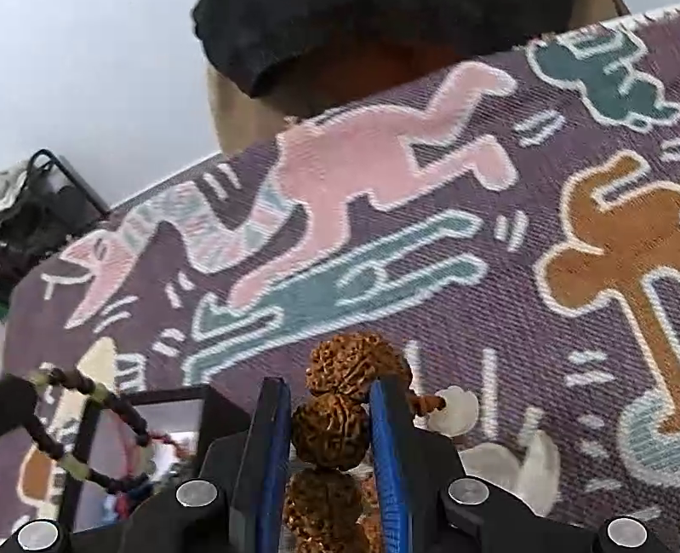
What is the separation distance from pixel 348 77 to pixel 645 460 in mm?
532

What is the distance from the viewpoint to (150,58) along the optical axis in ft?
5.063

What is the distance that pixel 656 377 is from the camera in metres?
0.233

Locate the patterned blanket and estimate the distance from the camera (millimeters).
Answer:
(618, 202), 302 millimeters

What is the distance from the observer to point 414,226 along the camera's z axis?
365 mm

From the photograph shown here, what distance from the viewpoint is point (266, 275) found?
395 mm

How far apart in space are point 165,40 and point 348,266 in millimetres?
1479

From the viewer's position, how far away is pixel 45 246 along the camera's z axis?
175.7 centimetres

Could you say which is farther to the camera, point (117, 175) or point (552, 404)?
point (117, 175)

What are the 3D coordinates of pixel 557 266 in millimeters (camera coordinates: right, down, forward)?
(131, -5, 297)

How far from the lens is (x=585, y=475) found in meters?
0.222

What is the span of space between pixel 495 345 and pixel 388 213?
0.140m

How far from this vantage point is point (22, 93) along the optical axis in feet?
4.972

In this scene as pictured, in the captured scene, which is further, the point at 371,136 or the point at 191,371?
the point at 371,136

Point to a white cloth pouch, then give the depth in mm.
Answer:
(514, 471), 230 mm

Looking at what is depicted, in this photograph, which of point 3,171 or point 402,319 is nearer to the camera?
point 402,319

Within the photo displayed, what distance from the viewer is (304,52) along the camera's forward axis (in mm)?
529

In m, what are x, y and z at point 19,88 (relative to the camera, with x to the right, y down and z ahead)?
(-1.122, -0.651, 1.499)

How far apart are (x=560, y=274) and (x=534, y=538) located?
0.822ft
